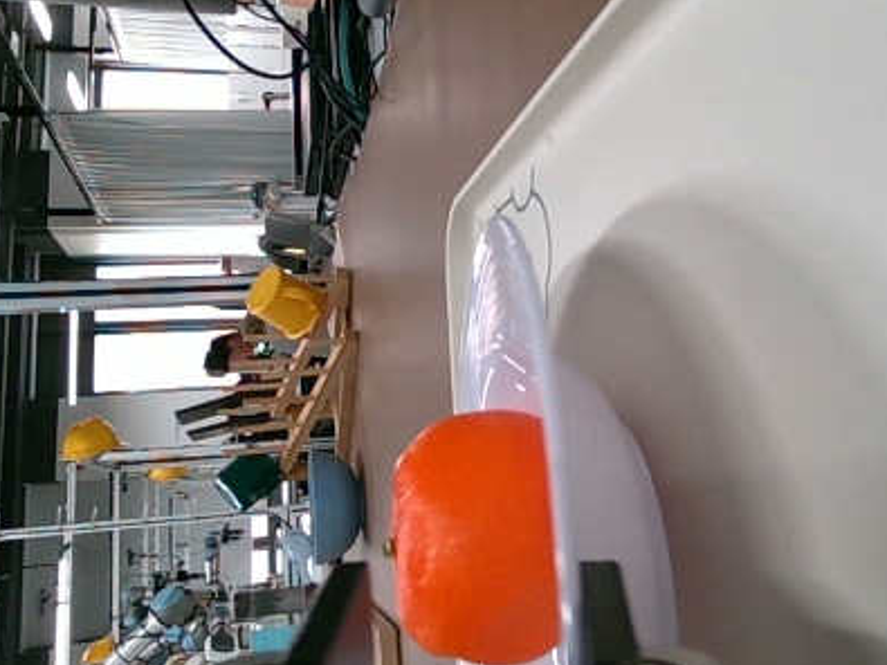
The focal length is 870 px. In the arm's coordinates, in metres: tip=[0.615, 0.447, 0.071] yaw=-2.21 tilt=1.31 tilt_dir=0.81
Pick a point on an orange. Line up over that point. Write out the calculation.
Orange: pixel (474, 535)
Going straight down, the gripper lands at: (773, 568)
Offset right in the image ≈ -0.036 m
Offset up in the image ≈ 0.002 m
Image right, in the arm's axes = (cos(yaw), sin(yaw)) = (cos(-2.21), sin(-2.21)) = (-0.597, -0.803)
Image up, in the arm's axes = (-sin(yaw), cos(yaw)) = (0.803, -0.597)
Move = offset right * image right + offset up * image up = -0.036 * (-0.597, -0.803) + 0.002 * (0.803, -0.597) = (0.023, 0.028) m
New position = tip + move = (0.615, 0.447) + (0.023, 0.028) = (0.638, 0.475) m
Length of the move = sqrt(0.023^2 + 0.028^2) = 0.036 m
Lined up to begin with (within 0.02 m)? 0.036 >= 0.02, so no
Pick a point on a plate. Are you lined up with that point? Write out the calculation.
Plate: pixel (616, 508)
Going straight down, the gripper lands at: (773, 568)
Offset right in the image ≈ -0.012 m
Offset up in the image ≈ 0.012 m
Image right, in the arm's axes = (cos(yaw), sin(yaw)) = (cos(-2.21), sin(-2.21)) = (-0.597, -0.803)
Image up, in the arm's axes = (-sin(yaw), cos(yaw)) = (0.803, -0.597)
Move = offset right * image right + offset up * image up = -0.012 * (-0.597, -0.803) + 0.012 * (0.803, -0.597) = (0.017, 0.002) m
New position = tip + move = (0.615, 0.447) + (0.017, 0.002) = (0.632, 0.449) m
Length of the move = sqrt(0.017^2 + 0.002^2) = 0.017 m
Lined up (within 0.02 m)? 0.017 < 0.02, so yes
